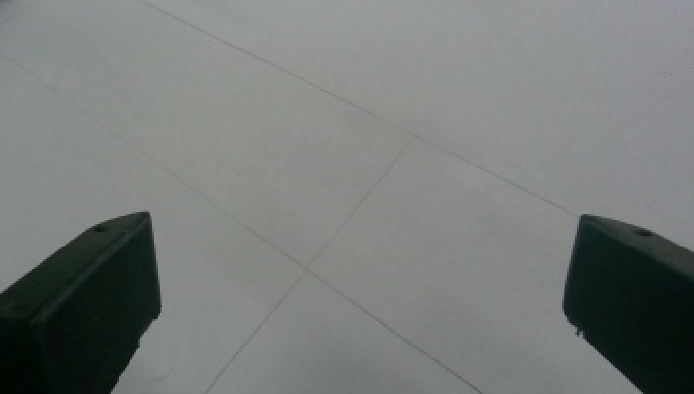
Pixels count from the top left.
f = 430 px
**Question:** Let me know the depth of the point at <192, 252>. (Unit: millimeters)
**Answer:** 202

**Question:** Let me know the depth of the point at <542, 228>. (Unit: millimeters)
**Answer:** 201

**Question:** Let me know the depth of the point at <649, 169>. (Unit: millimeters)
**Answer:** 215

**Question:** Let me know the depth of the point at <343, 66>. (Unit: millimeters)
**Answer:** 261

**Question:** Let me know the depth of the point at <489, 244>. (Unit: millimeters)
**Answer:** 198

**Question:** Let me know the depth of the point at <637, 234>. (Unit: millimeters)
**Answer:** 85

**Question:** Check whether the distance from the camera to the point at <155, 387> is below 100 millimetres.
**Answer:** no

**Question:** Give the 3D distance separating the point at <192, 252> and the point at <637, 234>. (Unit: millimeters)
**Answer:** 176

